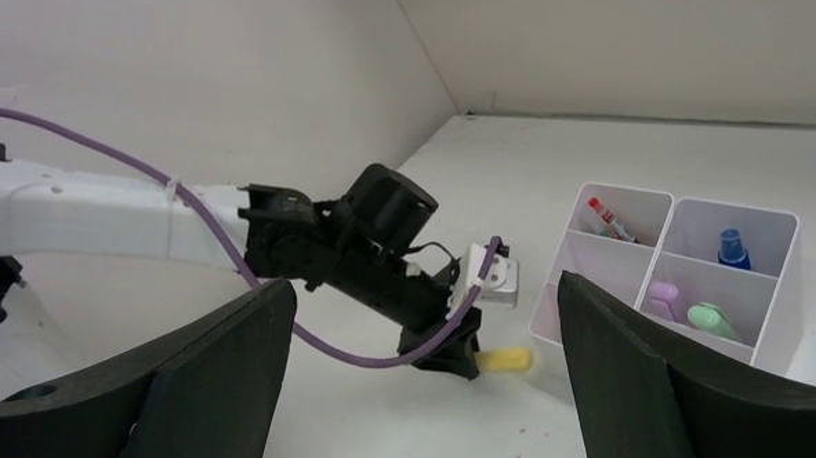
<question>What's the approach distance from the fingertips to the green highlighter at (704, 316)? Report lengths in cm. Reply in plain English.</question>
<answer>The forward offset of the green highlighter at (704, 316) from the gripper's fingertips along the tool axis is 11.8 centimetres.</answer>
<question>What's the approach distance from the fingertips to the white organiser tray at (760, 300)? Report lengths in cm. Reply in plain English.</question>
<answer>The forward offset of the white organiser tray at (760, 300) from the gripper's fingertips along the tool axis is 13.6 centimetres.</answer>
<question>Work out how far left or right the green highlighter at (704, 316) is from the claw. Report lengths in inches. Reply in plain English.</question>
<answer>The lateral offset of the green highlighter at (704, 316) from the gripper fingertips is 7.7 inches right.</answer>
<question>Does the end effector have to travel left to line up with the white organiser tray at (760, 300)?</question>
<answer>No</answer>
